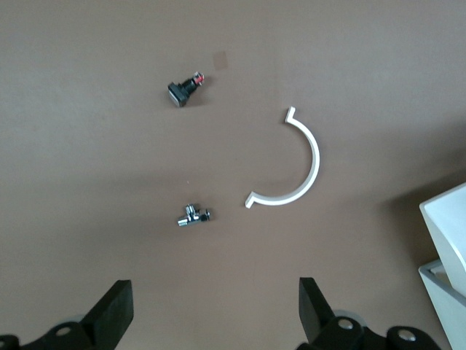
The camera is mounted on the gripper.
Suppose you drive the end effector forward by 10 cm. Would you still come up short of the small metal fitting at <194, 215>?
yes
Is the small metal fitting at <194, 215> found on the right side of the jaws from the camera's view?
no
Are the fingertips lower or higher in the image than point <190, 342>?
higher
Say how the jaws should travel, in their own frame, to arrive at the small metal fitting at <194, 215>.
left by 6.6 cm, down by 3.9 cm, forward by 36.2 cm
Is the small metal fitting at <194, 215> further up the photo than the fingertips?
yes
